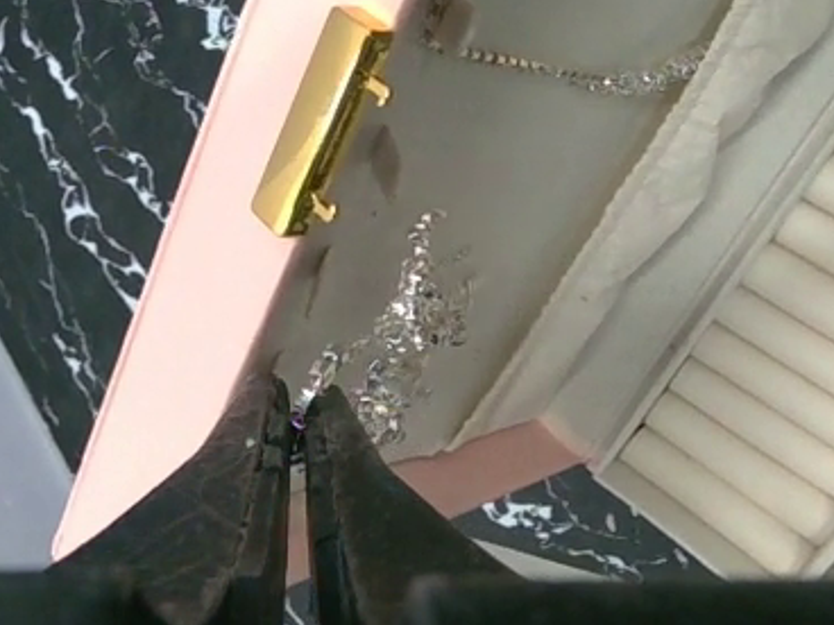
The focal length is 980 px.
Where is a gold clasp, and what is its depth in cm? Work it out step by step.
Position in the image: (354, 41)
Endpoints: (282, 236), (374, 19)
Apparent span = √((374 − 282)² + (236 − 19)²) = 236 px
True span ≈ 3.2 cm
Depth = focal length × true span ÷ apparent span = 980 × 3.2 ÷ 236 = 13.3 cm
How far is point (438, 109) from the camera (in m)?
0.174
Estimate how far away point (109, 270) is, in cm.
52.7
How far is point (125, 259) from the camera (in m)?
0.517
